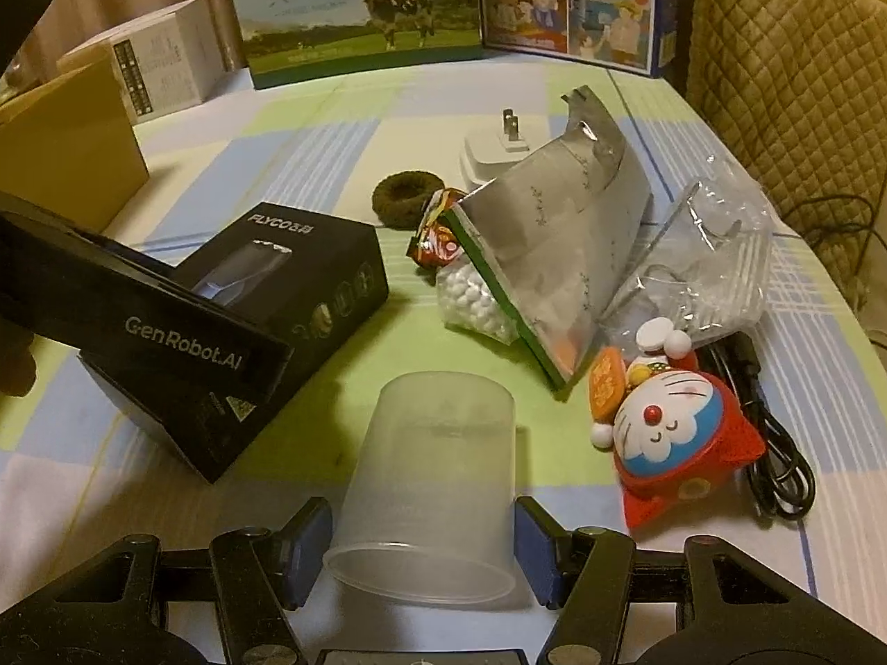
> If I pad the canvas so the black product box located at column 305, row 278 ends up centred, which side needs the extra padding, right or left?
Left.
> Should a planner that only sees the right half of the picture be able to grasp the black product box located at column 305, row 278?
No.
